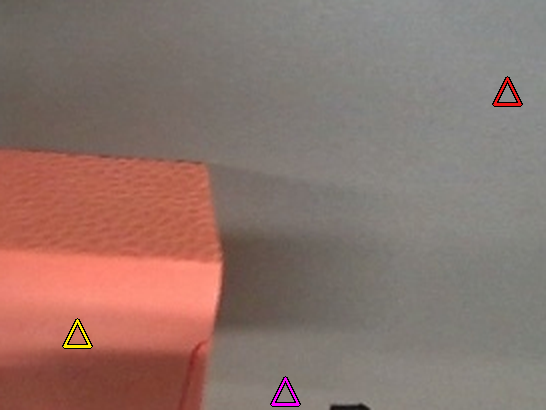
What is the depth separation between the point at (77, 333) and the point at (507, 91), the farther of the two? About 4.6 centimeters.
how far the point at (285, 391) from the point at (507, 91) About 10.5 centimeters.
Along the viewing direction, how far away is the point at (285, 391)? About 23.5 centimeters.
